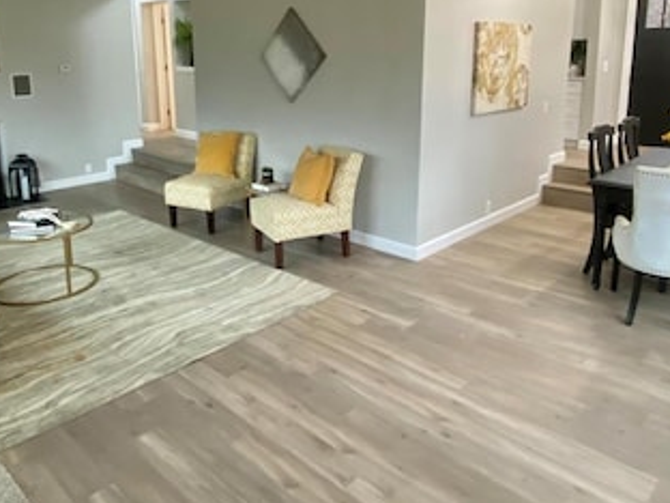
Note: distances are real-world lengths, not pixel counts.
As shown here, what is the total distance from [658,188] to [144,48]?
7.72m

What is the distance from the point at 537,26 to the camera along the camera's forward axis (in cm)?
500

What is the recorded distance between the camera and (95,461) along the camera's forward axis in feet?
7.83

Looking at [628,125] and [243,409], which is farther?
[628,125]

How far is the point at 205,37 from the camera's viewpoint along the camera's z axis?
5340 millimetres

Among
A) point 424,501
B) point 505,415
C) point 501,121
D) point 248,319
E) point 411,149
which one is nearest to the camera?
point 424,501

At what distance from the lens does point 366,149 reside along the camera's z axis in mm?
4409

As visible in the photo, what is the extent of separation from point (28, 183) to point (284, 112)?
3024mm

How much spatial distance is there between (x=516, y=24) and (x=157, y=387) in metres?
3.96

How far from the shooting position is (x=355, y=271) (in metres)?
4.18

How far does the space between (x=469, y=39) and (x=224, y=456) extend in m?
3.38

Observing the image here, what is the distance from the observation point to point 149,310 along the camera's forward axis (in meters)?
3.56

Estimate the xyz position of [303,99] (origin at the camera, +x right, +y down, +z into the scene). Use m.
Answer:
(-0.27, -1.33, 4.71)

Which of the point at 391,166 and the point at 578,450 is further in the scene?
the point at 391,166

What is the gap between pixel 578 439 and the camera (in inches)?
99.9

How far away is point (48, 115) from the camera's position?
6.03 meters

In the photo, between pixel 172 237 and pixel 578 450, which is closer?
pixel 578 450

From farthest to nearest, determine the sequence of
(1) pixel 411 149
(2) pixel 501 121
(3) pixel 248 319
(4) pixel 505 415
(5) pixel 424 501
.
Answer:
(2) pixel 501 121 > (1) pixel 411 149 > (3) pixel 248 319 > (4) pixel 505 415 > (5) pixel 424 501

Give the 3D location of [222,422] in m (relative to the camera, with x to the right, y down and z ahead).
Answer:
(-0.50, 0.72, 2.62)

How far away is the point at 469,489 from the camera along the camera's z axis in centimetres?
228

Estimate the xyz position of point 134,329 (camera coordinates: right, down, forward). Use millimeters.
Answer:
(-1169, 422, 3347)

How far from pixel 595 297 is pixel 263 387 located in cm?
226

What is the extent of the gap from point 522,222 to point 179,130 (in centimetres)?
546
